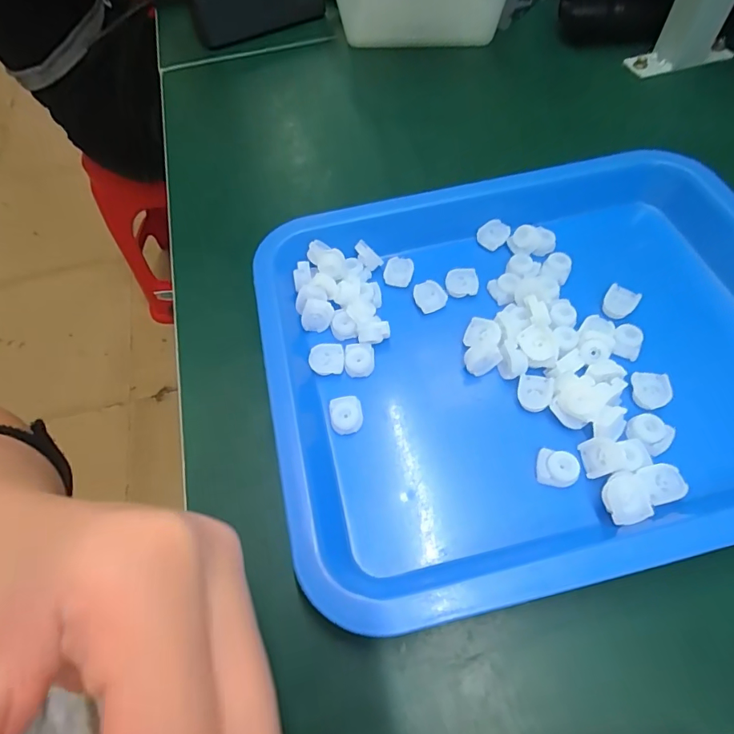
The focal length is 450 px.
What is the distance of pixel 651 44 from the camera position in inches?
15.95

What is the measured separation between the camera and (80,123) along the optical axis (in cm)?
71.9

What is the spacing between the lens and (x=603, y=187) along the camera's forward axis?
29.0 centimetres

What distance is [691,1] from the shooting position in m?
0.360

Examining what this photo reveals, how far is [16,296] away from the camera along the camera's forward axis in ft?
4.430

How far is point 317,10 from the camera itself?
47.0 centimetres

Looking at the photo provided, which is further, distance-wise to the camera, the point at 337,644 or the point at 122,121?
the point at 122,121

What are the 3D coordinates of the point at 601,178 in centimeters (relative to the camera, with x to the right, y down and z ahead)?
(14.8, -11.9, 28.7)

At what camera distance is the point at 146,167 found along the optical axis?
0.774 meters

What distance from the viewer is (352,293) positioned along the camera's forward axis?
0.856 feet

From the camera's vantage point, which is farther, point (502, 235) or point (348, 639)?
point (502, 235)

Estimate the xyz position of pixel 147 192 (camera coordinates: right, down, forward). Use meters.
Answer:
(-0.429, -0.341, 0.891)

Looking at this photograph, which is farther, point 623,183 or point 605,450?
point 623,183

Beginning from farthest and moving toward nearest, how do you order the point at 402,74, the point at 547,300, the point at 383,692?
the point at 402,74
the point at 547,300
the point at 383,692

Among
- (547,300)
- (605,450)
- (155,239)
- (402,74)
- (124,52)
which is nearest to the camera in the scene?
(605,450)

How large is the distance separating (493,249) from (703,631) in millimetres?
216

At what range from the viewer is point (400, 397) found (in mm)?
241

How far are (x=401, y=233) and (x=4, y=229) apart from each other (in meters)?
1.642

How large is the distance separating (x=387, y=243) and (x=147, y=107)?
21.56 inches

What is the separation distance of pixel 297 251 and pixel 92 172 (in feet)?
2.757

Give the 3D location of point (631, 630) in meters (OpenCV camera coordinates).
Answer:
(0.106, 0.105, 0.182)

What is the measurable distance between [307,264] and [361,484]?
0.131 m

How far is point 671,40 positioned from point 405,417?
1.348 feet
